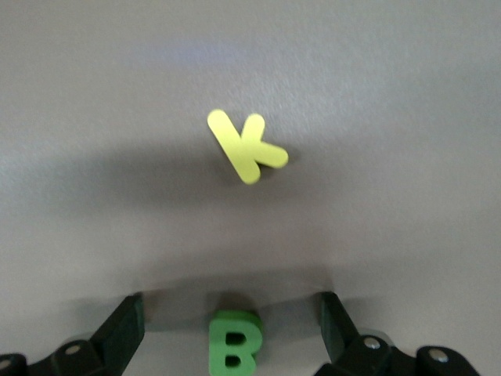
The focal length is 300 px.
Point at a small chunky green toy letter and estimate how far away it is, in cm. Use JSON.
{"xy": [236, 336], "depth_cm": 14.3}
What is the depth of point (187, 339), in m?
0.147
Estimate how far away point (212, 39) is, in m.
0.126
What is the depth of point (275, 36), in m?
0.126
